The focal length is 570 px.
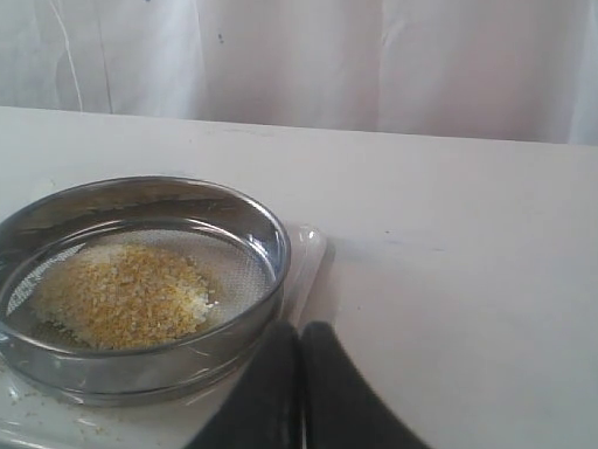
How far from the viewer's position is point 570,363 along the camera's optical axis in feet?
1.219

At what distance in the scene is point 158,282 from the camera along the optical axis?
0.394m

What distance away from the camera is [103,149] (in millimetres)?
663

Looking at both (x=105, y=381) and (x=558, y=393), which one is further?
(x=558, y=393)

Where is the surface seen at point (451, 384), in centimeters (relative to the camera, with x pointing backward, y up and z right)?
(-35.5, -9.7, 9.3)

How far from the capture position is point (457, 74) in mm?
705

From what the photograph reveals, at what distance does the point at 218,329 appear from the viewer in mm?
323

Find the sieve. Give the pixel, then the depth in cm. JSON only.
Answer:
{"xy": [129, 285], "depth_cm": 38.3}

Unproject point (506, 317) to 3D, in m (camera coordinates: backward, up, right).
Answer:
(-0.409, -0.065, 0.145)

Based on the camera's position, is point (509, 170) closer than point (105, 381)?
No

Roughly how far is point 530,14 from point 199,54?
41.1cm

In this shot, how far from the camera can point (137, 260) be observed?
40.1 centimetres

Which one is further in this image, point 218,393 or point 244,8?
point 244,8

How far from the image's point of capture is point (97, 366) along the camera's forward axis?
0.303m

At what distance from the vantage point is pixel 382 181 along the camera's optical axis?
0.591 m

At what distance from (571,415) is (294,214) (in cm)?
27.9

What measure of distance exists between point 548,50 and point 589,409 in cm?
46.7

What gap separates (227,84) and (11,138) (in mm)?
277
